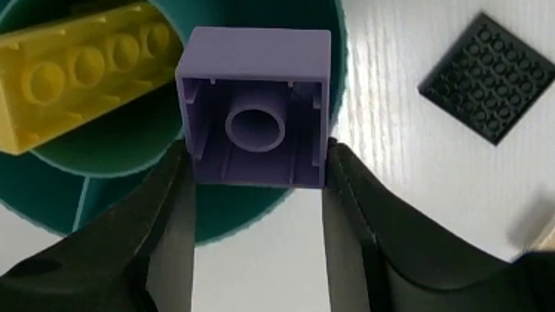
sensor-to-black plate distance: 0.276m
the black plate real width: 0.049m
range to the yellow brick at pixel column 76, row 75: 0.178m
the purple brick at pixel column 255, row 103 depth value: 0.126m
